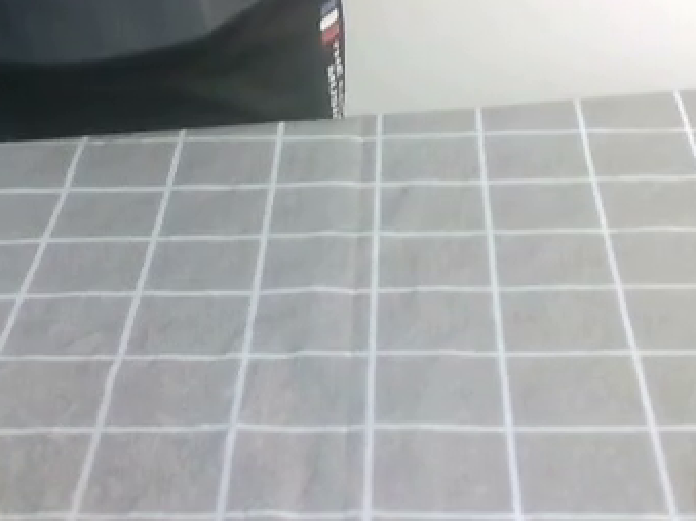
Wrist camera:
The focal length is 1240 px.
(1) Check whether the point at x=218, y=117 lies at a greater depth than the point at x=134, y=386.
Solution: yep
(2) Camera distance of the point at x=532, y=275?
Solution: 0.576 m
(3) What is the depth value of the point at x=651, y=382?
Solution: 0.509 m
(4) Between the point at x=352, y=499 and the point at x=651, y=382, how far is it?
Solution: 0.135 m
(5) For this image, determine the depth of the point at x=623, y=396.
Solution: 0.503 m
(6) Please verify whether the lens is less than 0.29 m from the point at x=352, y=499.
Solution: nope
(7) Estimate the distance that separates the point at x=218, y=117 and the point at x=623, y=396.
Solution: 0.324 m
(8) Could you estimate how far the point at x=25, y=466 is from the camera?
Solution: 0.489 m
